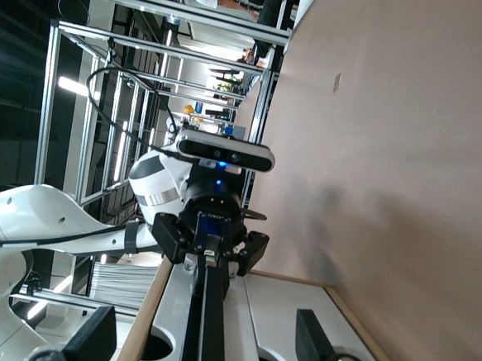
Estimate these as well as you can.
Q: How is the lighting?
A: Bright strip lights shine in the background, while soft shadows fall on the plain surface at right.
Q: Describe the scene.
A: A white robot arm with a black gripper and a mounted camera is seen beside a large plain wall or panel. A metal frame stands behind it, with bright lights and a cluttered indoor space in the background. The view appears tilted on its side.
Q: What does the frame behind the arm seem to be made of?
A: Silver-coloured metal
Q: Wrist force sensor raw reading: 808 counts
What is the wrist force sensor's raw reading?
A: The wrist force sensor's raw reading is 808 counts.
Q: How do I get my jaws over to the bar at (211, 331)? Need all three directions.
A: 0.1 cm to the right, 1.8 cm down and 1.7 cm forward
